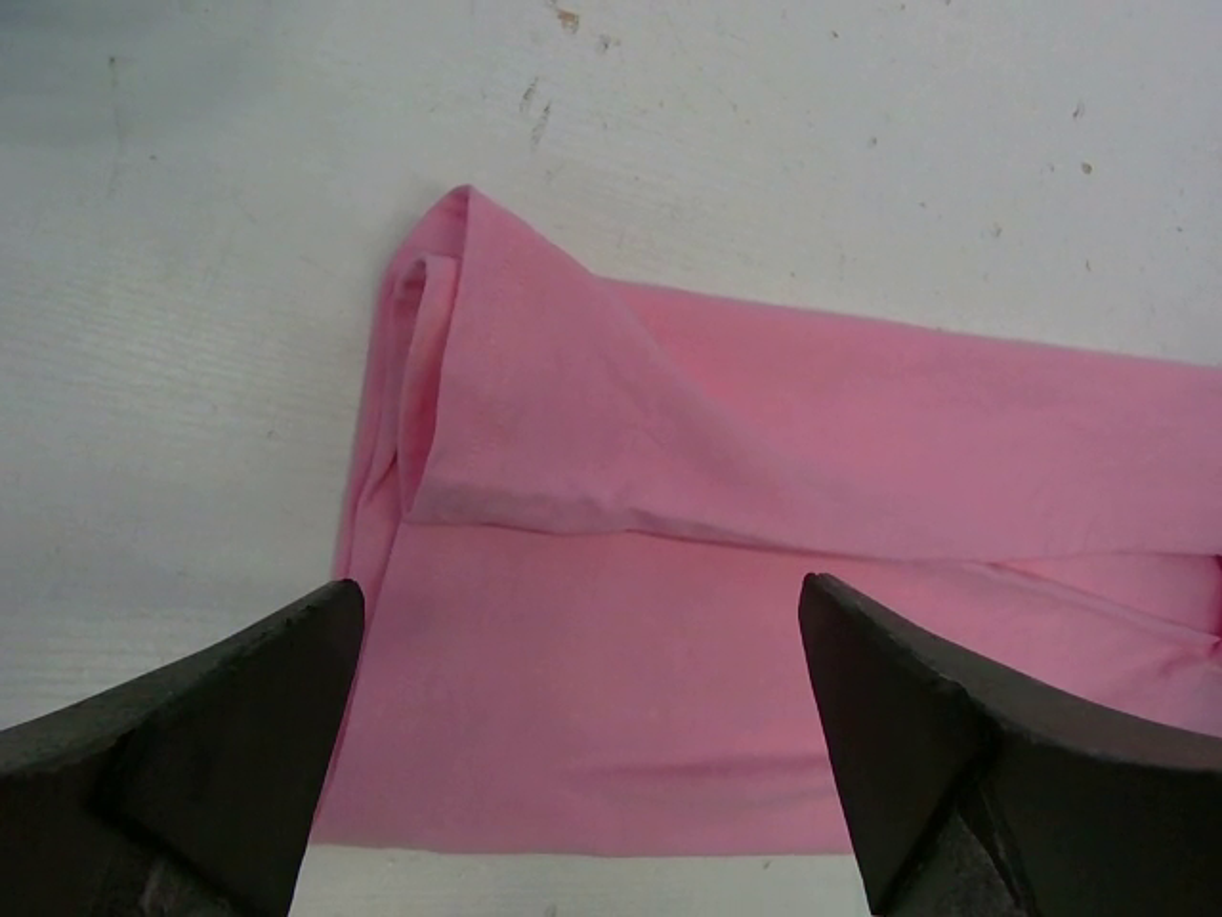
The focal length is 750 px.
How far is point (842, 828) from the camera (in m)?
0.297
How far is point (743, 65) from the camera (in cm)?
28.7
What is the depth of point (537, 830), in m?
0.250
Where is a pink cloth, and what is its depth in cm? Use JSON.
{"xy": [604, 469], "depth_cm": 23.6}
